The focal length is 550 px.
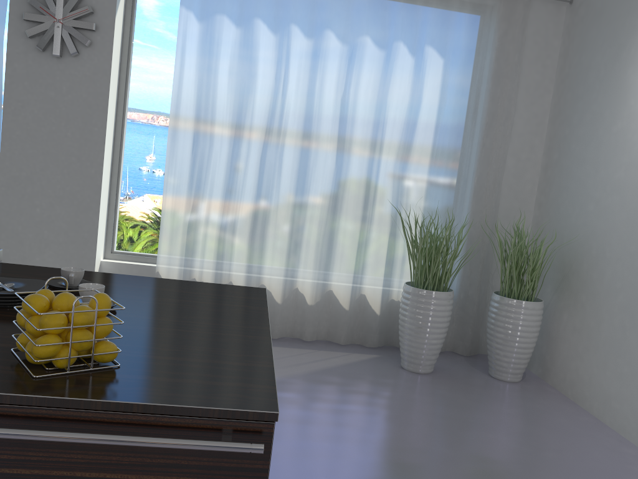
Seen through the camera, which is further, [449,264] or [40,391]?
[449,264]

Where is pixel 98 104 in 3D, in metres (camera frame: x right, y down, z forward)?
(-1.67, -1.02, 4.19)

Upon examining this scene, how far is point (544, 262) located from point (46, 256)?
385 centimetres

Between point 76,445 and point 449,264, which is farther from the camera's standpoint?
point 449,264

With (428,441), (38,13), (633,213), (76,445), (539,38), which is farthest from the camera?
(539,38)

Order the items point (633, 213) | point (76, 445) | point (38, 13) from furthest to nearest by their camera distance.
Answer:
point (38, 13) > point (633, 213) > point (76, 445)

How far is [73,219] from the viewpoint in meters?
4.26

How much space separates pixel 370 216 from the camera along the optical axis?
4636 mm

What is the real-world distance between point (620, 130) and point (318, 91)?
222cm

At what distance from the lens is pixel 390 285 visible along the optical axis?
471cm

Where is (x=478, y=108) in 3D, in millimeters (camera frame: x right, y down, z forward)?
(1317, -1085, 4571)

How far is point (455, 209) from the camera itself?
465 centimetres

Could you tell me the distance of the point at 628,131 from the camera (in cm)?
372

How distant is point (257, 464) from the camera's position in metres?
1.15

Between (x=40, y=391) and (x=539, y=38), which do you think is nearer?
(x=40, y=391)

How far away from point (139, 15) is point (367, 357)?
329cm

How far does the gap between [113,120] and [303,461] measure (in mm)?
3081

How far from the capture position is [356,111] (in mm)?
4527

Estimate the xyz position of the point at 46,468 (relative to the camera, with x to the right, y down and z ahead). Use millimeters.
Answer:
(-545, 456, 1104)

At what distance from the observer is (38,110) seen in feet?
13.6

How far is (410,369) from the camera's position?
4.20 metres

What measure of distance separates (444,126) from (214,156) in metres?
1.91

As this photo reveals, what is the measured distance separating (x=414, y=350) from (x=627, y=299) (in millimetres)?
1473
